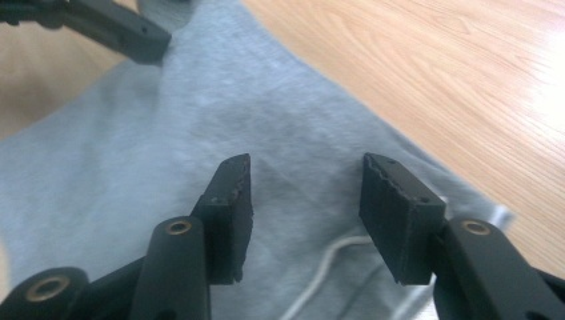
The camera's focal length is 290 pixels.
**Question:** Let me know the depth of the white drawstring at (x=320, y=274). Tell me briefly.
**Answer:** In camera coordinates, the white drawstring at (x=320, y=274) has a depth of 12.5 cm.

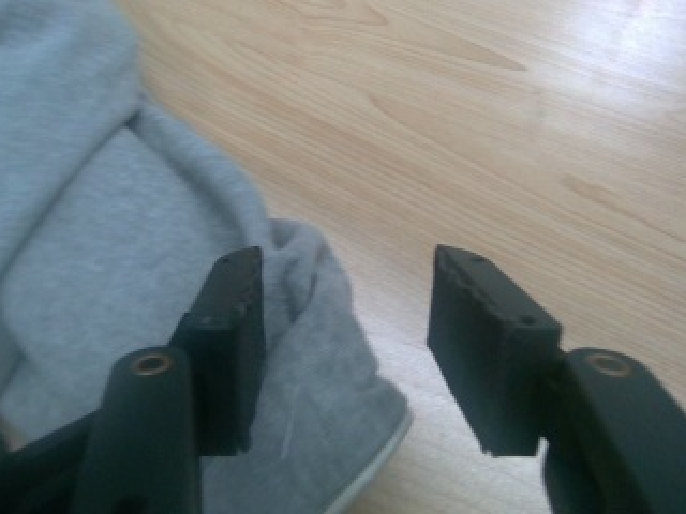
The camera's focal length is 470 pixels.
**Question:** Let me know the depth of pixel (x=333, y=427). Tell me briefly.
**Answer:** In camera coordinates, pixel (x=333, y=427) has a depth of 11.9 cm.

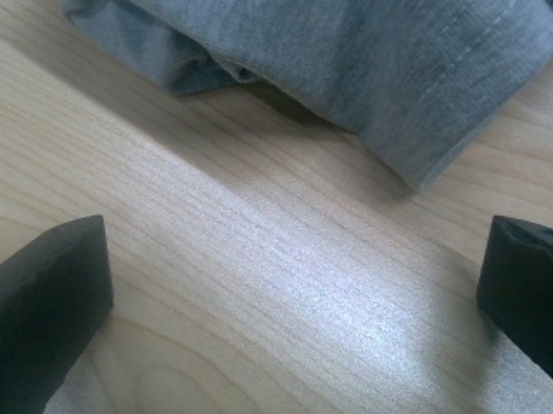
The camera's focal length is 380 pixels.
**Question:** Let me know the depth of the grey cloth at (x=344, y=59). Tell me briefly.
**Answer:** In camera coordinates, the grey cloth at (x=344, y=59) has a depth of 10.2 cm.

